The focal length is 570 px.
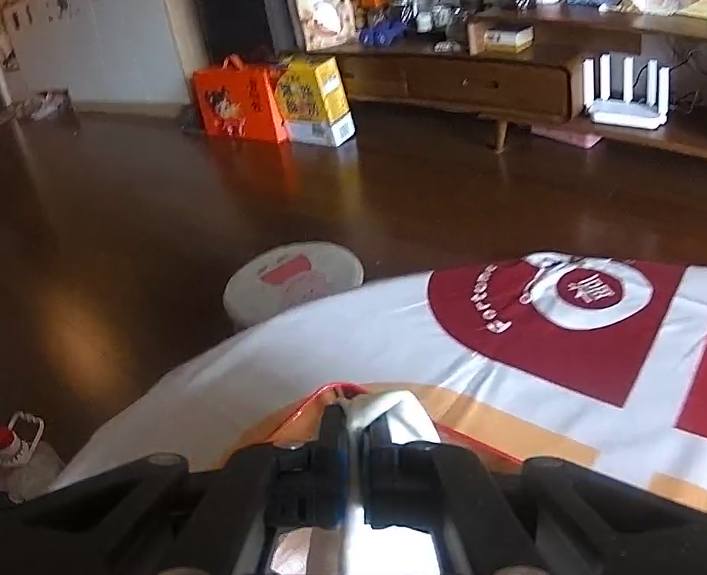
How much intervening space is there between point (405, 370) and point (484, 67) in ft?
4.801

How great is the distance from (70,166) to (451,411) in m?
2.843

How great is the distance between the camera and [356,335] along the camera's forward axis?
0.469m

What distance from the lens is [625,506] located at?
0.238ft

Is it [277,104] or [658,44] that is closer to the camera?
[658,44]

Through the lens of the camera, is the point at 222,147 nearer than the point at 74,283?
No

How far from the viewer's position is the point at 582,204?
59.25 inches

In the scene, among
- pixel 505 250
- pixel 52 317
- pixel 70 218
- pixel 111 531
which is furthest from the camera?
pixel 70 218

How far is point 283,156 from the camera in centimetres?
211.9

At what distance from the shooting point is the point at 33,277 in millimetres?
1791

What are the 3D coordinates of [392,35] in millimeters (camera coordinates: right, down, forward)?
(137, -892, 1898)

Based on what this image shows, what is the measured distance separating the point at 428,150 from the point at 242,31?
0.958 meters

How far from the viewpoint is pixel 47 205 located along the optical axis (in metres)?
2.304

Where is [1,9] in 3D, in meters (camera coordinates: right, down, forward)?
(-3.011, -2.372, 3.808)

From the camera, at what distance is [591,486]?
0.261 feet

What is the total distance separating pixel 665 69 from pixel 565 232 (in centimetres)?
60.0

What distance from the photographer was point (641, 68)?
147.3 centimetres

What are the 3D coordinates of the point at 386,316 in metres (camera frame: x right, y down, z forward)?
(0.027, 0.024, 0.483)

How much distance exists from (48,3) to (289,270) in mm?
3413

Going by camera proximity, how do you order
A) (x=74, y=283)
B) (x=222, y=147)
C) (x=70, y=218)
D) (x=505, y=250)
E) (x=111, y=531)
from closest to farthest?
1. (x=111, y=531)
2. (x=505, y=250)
3. (x=74, y=283)
4. (x=70, y=218)
5. (x=222, y=147)

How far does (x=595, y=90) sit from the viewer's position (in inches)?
62.46

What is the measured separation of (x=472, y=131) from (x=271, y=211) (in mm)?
793

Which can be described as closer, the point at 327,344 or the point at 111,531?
the point at 111,531
